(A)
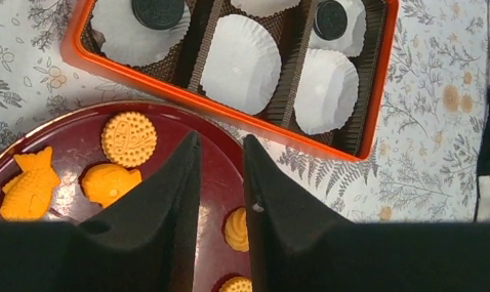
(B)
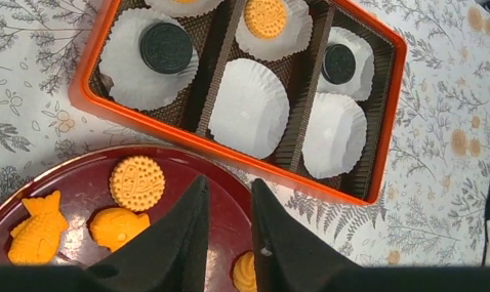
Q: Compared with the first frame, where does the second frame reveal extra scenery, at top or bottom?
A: top
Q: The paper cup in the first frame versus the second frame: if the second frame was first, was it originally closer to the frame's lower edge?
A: yes
